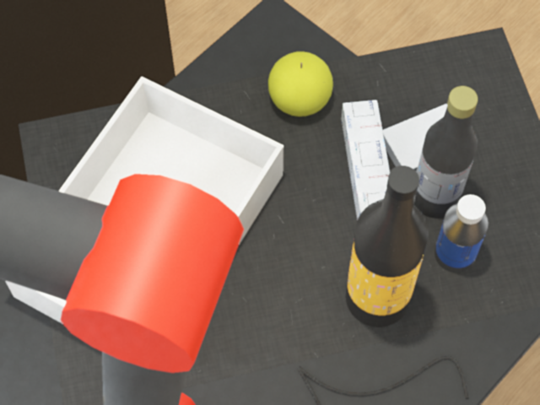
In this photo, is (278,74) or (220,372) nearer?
(220,372)

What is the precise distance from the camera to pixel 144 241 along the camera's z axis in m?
0.675

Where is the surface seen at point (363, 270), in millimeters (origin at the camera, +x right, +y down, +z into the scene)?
(100, 73, 1215)

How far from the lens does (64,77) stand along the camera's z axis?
177.9 centimetres

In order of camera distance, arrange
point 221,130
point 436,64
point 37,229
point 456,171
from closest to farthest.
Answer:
point 37,229 < point 456,171 < point 221,130 < point 436,64

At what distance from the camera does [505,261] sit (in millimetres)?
1373

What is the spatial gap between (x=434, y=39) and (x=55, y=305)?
4.930ft

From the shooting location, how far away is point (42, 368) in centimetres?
131.4

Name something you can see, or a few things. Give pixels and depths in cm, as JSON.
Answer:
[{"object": "box", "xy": [365, 152], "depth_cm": 139.6}]

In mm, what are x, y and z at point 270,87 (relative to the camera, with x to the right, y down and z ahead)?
(1, -145, 1429)

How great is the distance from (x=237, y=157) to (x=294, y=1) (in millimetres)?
1250

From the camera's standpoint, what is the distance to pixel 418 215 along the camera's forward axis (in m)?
1.159

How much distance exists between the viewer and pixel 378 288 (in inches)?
48.45

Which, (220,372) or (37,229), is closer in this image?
(37,229)

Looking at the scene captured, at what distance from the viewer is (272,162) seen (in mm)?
1351

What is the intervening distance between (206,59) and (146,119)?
0.120 m

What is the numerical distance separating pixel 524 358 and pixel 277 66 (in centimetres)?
105.4

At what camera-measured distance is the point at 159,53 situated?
1967 millimetres
